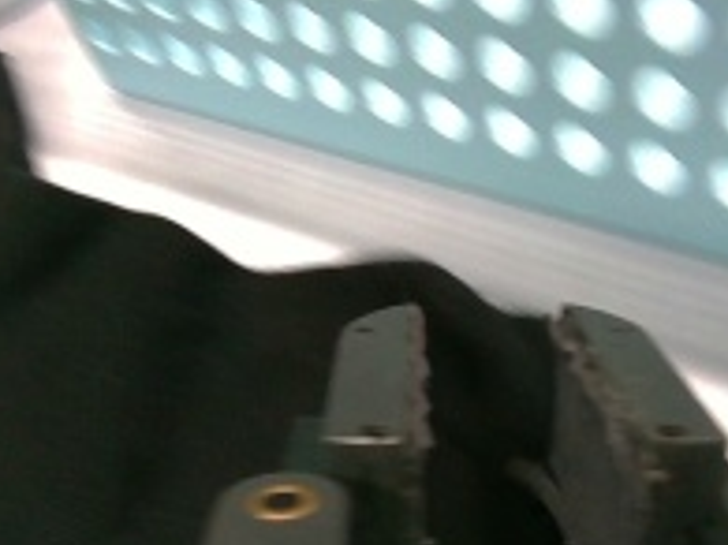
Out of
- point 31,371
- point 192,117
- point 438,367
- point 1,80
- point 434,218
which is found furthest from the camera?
point 1,80

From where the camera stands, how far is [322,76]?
0.18 m

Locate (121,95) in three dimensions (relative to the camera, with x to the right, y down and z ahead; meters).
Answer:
(-0.069, -0.051, 0.241)

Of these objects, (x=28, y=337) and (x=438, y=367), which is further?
(x=28, y=337)

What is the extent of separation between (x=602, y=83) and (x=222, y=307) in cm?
8.4

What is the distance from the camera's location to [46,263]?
178mm

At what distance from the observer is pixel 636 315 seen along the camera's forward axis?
0.15 meters

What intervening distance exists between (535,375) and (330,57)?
88mm

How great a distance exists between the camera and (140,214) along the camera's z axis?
185mm

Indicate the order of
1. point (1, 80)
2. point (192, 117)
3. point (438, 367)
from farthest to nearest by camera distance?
point (1, 80), point (192, 117), point (438, 367)

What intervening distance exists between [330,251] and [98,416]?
63 millimetres

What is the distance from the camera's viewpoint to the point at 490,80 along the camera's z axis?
15.5 cm

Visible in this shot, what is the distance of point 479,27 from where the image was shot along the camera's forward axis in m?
0.15

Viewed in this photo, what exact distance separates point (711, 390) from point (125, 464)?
10.1 centimetres

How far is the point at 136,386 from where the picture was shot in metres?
0.15

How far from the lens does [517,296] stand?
162 millimetres

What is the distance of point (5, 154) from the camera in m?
0.21

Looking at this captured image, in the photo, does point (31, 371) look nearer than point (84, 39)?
Yes

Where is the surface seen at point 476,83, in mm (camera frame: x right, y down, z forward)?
(22, -36, 158)

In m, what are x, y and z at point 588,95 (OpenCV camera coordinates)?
(0.040, -0.032, 0.144)

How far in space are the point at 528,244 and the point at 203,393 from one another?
0.07 metres

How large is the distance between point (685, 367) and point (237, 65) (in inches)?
4.80

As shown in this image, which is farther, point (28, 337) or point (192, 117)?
point (192, 117)
